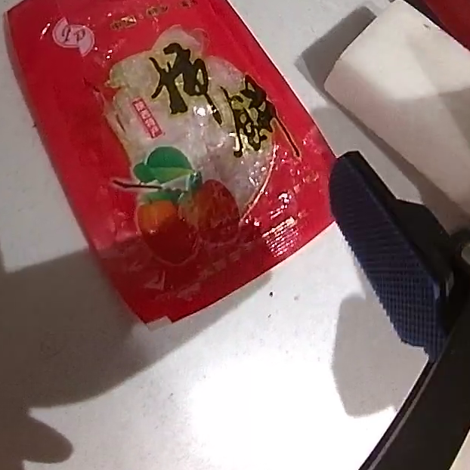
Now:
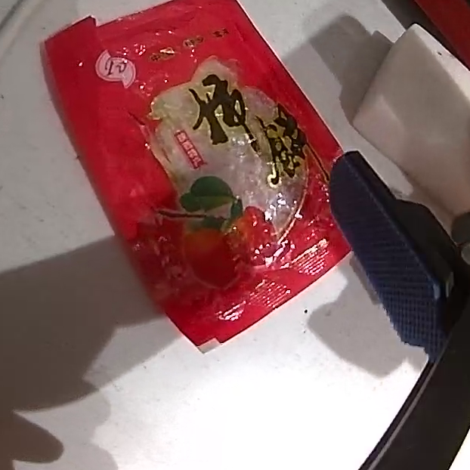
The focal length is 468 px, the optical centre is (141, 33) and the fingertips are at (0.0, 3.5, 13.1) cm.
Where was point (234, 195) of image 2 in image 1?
[192, 167]
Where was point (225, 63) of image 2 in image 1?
[190, 32]
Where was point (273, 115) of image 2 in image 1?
[240, 87]
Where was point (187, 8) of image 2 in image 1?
out of view
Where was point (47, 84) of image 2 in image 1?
[8, 54]
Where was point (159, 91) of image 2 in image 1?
[118, 59]
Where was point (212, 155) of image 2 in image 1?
[171, 125]
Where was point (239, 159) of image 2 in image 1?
[200, 130]
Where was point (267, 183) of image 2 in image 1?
[230, 156]
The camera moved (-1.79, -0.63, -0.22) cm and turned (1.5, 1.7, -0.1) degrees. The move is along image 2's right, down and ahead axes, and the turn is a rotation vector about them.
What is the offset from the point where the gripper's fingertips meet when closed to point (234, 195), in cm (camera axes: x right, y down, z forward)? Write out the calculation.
In image 1: (192, 167)
Lens distortion: noticeable, but triangulation still works here
Corrected for the turn = (192, 167) rotated by (-1.5, -1.7, 0.1) degrees = (178, 180)
Shift in x = 178 − 234 = -56 px
Pixels from centre = 178 − 141 = 37 px
Depth = (focal length × move right − pixels from centre × move ahead) / shift = (468 × (-1.79) − 37 × (-0.22)) / (-56) = (-837.72 − (-8.14)) / (-56) = -829.58 / (-56) = 14.8 cm
Right of the camera ≈ 3.1 cm
Down from the camera ≈ 5.4 cm
Offset = (right, down, depth) − fingertips = (3.1, 5.4, 14.8) − (0.0, 3.5, 13.1) = (3.1, 1.9, 1.7) cm
Would the fingertips close on that exact spot? no
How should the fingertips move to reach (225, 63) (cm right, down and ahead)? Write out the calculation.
In image 1: (190, 32)
Lens distortion: small
Corrected for the turn = (190, 32) rotated by (-1.5, -1.7, 0.1) degrees = (176, 44)
Shift in x = 176 − 225 = -49 px
Pixels from centre = 176 − 141 = 35 px
Depth = (focal length × move right − pixels from centre × move ahead) / shift = (468 × (-1.79) − 35 × (-0.22)) / (-49) = (-837.72 − (-7.7)) / (-49) = -830.02 / (-49) = 16.9 cm
Right of the camera = (x − centre x) × depth / focal length = (225 − 141) × 16.9 / 468 = 3.0 cm
Down from the camera = (y − centre y) × depth / focal length = (63 − 33) × 16.9 / 468 = 1.1 cm
Offset = (right, down, depth) − fingertips = (3.0, 1.1, 16.9) − (0.0, 3.5, 13.1) = (3.0, -2.4, 3.8) cm
Would the fingertips close on that exact spot? no
